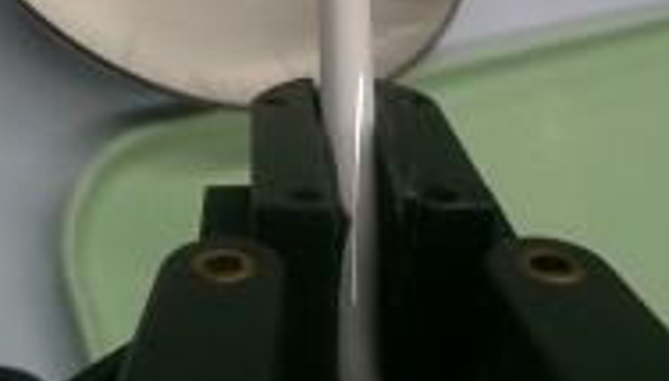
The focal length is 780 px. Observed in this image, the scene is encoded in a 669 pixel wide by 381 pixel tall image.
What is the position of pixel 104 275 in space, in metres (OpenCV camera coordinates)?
(-0.061, 0.023, 0.202)

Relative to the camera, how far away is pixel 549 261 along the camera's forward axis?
0.078 m

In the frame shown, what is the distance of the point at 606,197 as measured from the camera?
305 millimetres

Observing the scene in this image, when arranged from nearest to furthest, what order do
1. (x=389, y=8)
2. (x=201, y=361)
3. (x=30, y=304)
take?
(x=201, y=361) < (x=30, y=304) < (x=389, y=8)

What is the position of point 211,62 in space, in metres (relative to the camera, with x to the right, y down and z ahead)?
(-0.037, -0.038, 0.225)

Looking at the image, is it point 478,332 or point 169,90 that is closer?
point 478,332

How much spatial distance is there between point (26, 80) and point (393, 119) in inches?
5.77

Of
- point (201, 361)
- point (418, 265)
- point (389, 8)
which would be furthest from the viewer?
point (389, 8)

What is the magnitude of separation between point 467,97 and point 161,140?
0.121 metres

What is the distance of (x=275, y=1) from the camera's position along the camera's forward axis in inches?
9.73

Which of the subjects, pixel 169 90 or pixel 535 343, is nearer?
pixel 535 343

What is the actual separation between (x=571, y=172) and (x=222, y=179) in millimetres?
142

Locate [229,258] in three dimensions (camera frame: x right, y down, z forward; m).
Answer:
(-0.010, 0.006, 0.075)

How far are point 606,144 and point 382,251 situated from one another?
24.6 centimetres

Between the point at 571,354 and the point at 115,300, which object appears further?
the point at 115,300

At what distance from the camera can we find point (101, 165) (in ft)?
0.649

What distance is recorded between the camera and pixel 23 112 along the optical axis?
0.206 m

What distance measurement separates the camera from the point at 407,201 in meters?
0.082

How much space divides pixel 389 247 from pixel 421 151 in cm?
1.2

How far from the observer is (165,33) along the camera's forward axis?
0.725 feet

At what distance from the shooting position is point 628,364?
64 millimetres

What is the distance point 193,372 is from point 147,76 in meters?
0.146

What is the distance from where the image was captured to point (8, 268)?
0.194 metres
